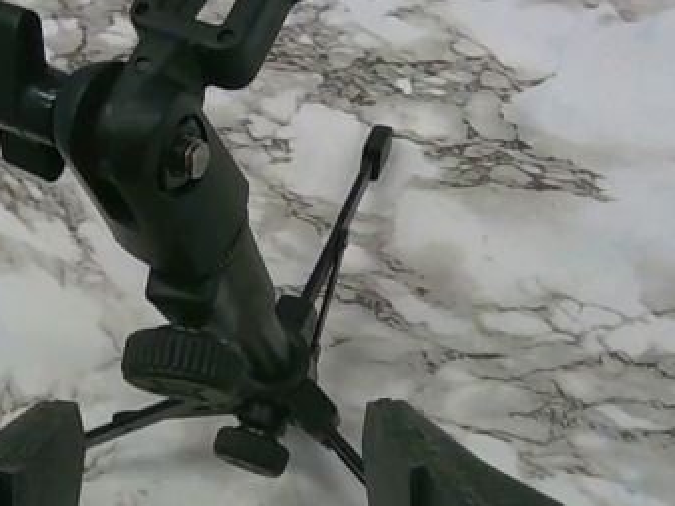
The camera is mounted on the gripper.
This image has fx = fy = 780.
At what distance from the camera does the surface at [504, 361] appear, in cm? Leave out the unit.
28.3
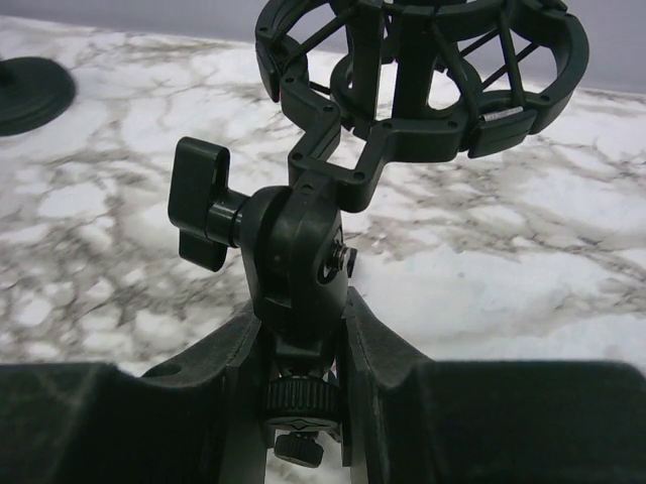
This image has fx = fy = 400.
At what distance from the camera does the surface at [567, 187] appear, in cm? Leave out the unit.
33.2
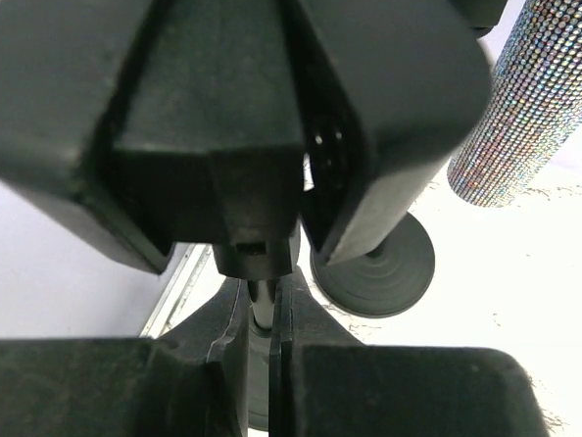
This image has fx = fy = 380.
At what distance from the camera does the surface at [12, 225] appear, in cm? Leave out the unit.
20.8
